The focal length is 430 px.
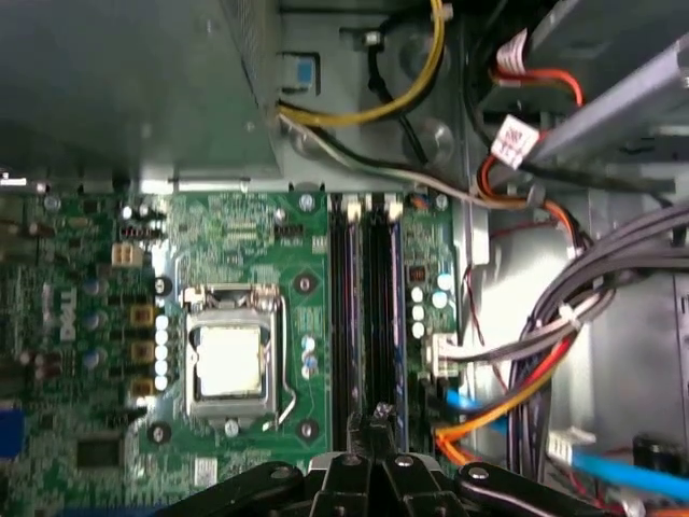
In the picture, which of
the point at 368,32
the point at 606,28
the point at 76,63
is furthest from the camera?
the point at 368,32

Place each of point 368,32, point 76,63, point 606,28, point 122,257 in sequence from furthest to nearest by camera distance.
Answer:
point 368,32 → point 122,257 → point 606,28 → point 76,63

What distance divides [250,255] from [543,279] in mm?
169

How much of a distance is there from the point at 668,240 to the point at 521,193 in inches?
2.83

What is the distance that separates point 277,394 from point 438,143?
165 mm

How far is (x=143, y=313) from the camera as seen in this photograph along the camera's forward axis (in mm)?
213

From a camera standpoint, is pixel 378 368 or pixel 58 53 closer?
pixel 58 53

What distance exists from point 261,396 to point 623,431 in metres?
0.211

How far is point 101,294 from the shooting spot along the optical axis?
21.8 cm

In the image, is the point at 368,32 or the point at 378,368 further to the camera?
the point at 368,32

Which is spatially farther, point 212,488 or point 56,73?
point 56,73

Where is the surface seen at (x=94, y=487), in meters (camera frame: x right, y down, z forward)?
(-0.125, 0.112, 0.212)

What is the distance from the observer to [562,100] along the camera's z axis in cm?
22.7

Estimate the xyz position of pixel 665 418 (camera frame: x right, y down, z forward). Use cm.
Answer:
(19.2, 9.1, 25.0)

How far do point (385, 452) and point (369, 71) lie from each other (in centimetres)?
20.7

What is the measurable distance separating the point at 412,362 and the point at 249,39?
6.53 inches

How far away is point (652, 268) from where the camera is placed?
0.159 m

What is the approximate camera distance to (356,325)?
221mm

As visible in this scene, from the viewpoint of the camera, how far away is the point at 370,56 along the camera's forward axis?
0.805ft

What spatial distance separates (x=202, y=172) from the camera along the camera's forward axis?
0.223m

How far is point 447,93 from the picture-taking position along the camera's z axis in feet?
0.813

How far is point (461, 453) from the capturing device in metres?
0.191

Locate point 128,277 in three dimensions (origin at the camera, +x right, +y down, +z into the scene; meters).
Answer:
(-0.111, 0.007, 0.220)
